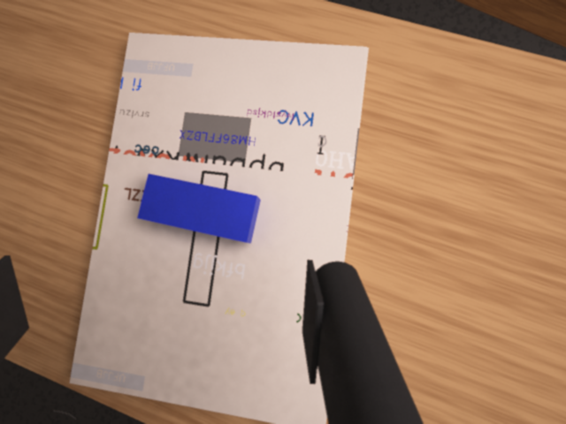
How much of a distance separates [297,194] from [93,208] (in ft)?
0.40

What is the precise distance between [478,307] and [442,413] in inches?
2.22

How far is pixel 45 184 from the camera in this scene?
8.93 inches

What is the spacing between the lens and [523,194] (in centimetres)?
21.0

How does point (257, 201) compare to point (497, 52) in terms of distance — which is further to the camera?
point (497, 52)

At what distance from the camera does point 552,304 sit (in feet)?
0.67

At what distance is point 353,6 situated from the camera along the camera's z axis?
229mm

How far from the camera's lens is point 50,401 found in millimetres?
216

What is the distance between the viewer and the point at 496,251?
0.681ft

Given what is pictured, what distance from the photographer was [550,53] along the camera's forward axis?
0.22 meters

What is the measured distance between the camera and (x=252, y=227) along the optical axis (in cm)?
19.8

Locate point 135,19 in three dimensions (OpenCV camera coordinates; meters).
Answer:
(-0.091, -0.119, 0.234)

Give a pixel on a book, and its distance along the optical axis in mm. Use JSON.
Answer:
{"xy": [203, 286], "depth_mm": 204}

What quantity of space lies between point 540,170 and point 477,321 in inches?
3.36

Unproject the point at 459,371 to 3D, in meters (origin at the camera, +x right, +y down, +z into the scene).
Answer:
(0.089, 0.081, 0.203)

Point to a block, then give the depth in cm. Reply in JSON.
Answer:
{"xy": [199, 208], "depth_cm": 19.3}

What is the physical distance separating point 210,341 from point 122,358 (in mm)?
49

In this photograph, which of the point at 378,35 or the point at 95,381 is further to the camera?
the point at 378,35
